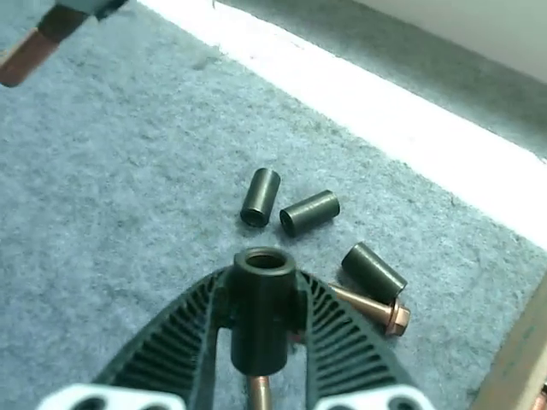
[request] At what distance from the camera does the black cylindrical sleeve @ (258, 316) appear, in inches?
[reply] approximately 4.3 in
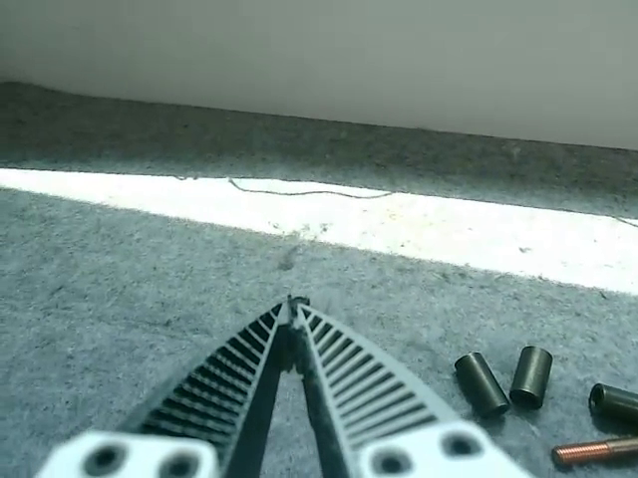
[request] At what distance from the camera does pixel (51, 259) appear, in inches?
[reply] approximately 13.4 in
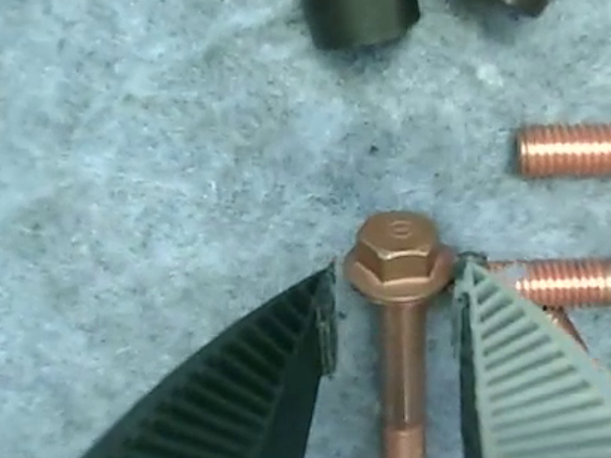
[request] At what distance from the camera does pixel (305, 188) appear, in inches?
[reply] approximately 5.1 in
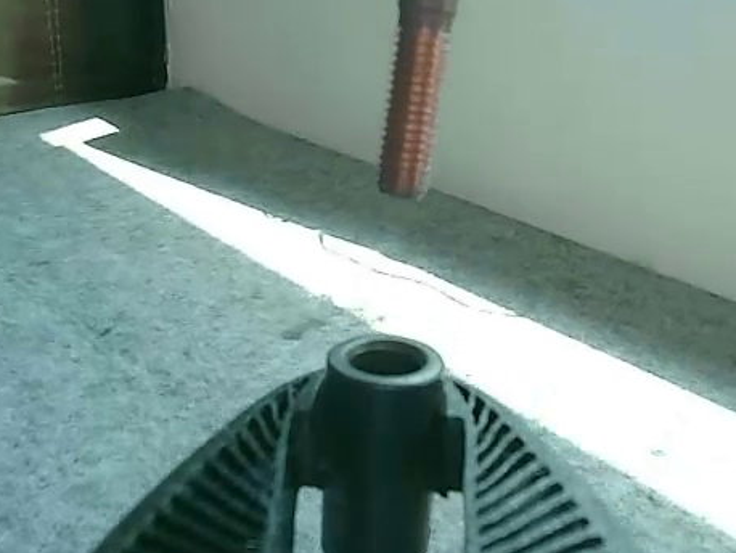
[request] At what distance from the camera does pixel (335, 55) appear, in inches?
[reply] approximately 24.0 in
